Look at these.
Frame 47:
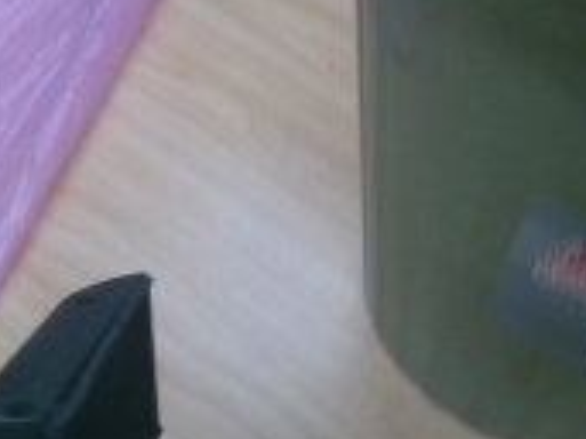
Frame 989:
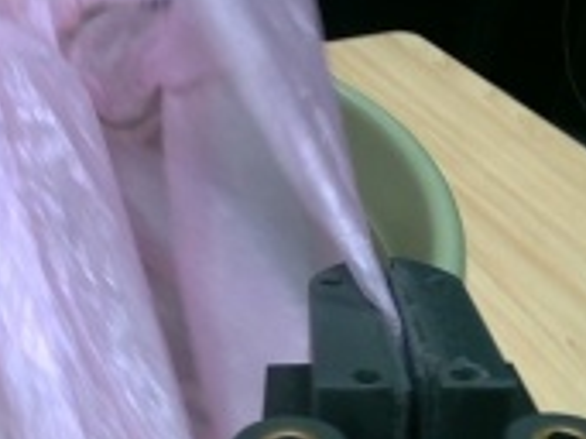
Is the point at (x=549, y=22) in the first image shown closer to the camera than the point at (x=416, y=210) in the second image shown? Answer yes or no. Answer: yes
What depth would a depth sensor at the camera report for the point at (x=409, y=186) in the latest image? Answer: 0.211 meters
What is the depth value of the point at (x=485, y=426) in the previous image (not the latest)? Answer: 0.256 meters
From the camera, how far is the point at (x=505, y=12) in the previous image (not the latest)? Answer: 0.140 meters
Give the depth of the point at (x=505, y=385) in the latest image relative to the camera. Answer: 0.075 meters
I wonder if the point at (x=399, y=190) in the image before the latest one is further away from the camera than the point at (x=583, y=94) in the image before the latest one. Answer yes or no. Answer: yes
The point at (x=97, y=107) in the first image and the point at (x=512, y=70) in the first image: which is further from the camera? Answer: the point at (x=97, y=107) in the first image
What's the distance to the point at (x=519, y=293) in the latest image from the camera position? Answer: 0.473 meters
